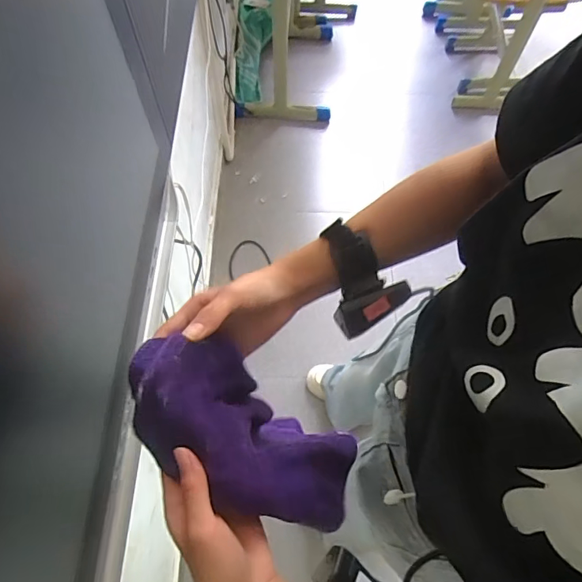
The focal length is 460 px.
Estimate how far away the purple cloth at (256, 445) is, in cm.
38.0
